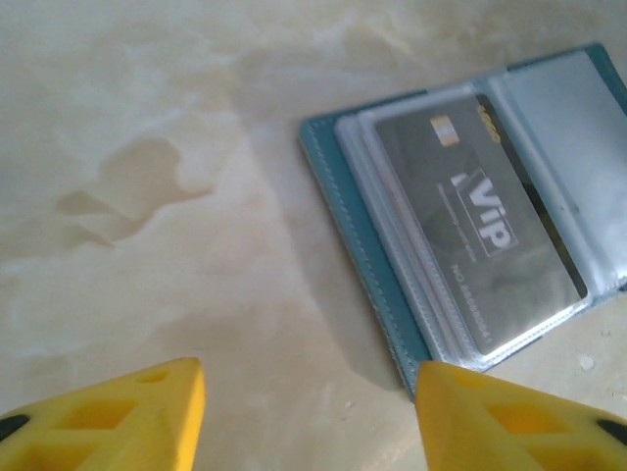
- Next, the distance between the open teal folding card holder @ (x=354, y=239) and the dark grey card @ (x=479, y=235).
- Looks like 4.5cm.
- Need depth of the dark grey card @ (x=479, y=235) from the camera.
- The depth is 13.3cm.
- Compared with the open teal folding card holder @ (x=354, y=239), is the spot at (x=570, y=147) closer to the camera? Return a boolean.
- false
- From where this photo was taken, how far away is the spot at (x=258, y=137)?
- 13.6cm, roughly.
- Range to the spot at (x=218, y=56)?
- Somewhere near 14.0cm.
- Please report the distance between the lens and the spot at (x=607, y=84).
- Its depth is about 17.1cm.
